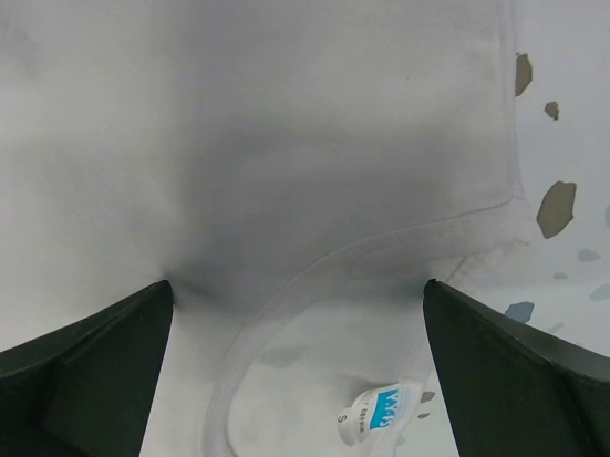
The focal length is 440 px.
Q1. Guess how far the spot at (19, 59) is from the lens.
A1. About 112 mm

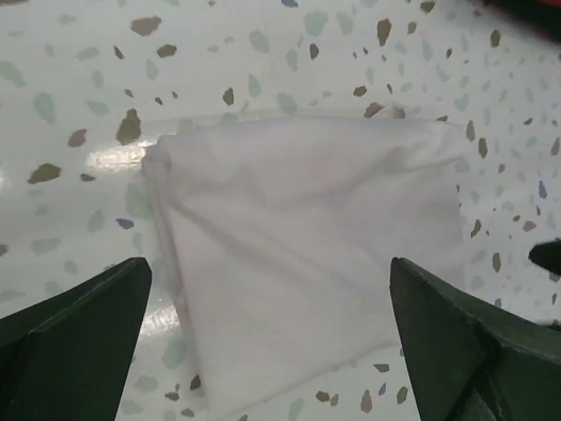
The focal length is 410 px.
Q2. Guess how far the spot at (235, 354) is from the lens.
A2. About 295 mm

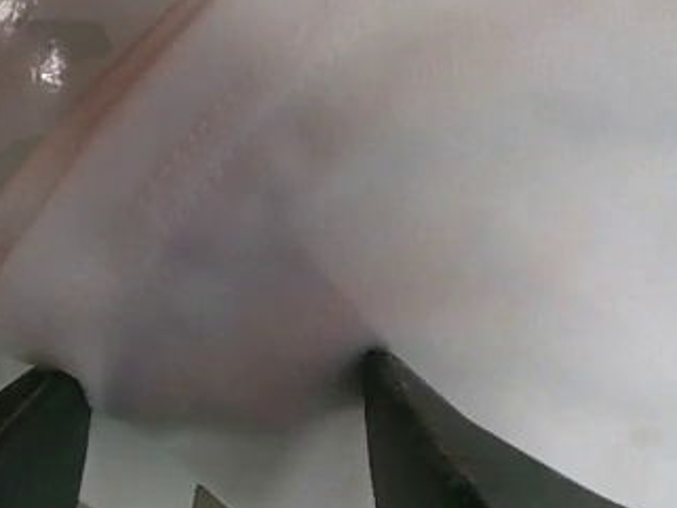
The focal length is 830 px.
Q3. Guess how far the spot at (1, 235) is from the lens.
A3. About 138 mm

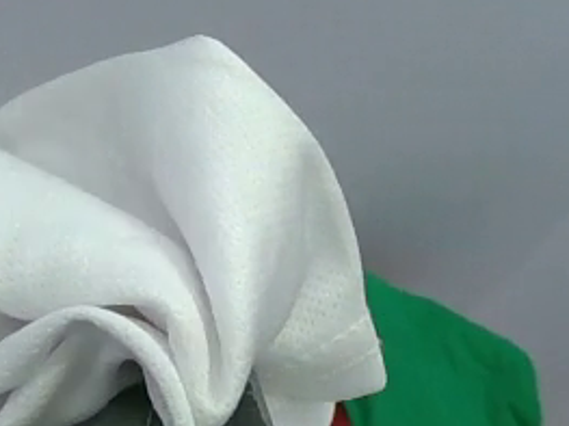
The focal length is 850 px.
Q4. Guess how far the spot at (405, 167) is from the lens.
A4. About 822 mm

